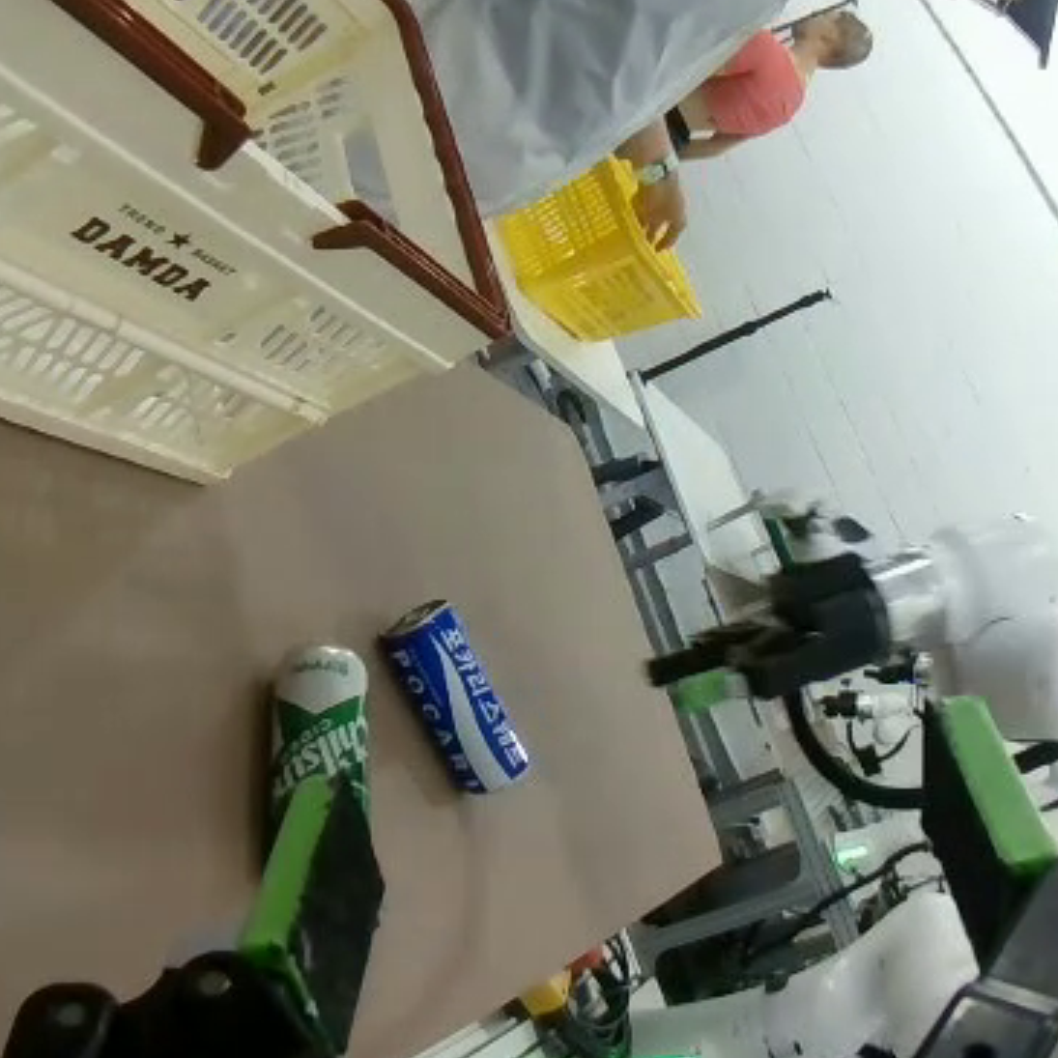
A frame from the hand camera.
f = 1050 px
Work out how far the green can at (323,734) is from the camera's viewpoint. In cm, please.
Approximately 51.0 centimeters.
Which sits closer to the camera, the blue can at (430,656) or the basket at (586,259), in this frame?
The blue can.
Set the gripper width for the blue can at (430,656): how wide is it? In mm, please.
Approximately 51 millimeters.
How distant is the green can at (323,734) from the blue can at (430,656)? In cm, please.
Approximately 17.0 centimeters.
